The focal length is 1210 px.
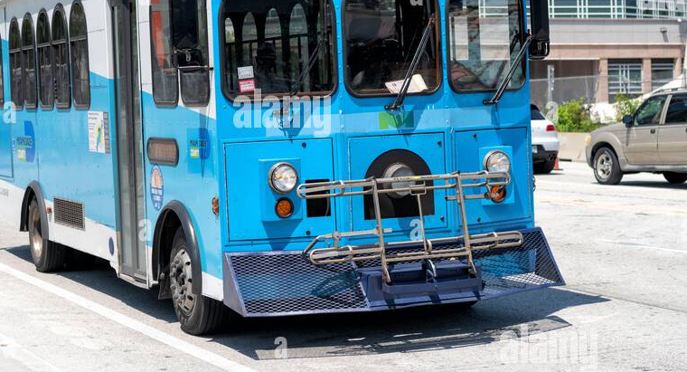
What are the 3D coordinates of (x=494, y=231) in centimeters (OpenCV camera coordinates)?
(113, 34, 917)

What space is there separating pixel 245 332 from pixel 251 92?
199 cm

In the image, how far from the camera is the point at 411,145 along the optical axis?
29.2 ft

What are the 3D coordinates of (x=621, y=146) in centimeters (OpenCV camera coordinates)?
(520, -75, 2294)

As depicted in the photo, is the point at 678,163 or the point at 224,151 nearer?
the point at 224,151

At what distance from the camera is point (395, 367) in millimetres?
8100

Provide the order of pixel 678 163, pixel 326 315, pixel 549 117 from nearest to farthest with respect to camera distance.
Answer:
pixel 326 315
pixel 678 163
pixel 549 117

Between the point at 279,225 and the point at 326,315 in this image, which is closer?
the point at 279,225

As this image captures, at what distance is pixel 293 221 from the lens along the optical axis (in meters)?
8.56

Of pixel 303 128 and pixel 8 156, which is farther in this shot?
pixel 8 156

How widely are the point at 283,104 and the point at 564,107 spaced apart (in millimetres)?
34145

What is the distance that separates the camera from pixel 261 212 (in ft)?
27.9

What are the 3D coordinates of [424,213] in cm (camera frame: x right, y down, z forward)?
(59, 20, 891)

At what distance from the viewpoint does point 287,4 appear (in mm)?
8656

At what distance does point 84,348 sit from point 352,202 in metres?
2.28

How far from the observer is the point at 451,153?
357 inches

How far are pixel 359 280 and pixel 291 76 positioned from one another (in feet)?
5.03

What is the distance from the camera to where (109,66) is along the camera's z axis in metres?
10.5

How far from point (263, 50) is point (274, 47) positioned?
84 millimetres

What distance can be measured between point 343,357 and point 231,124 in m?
1.80

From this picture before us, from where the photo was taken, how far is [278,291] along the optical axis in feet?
27.6

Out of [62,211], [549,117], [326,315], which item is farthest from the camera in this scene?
[549,117]

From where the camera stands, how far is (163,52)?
9277 millimetres
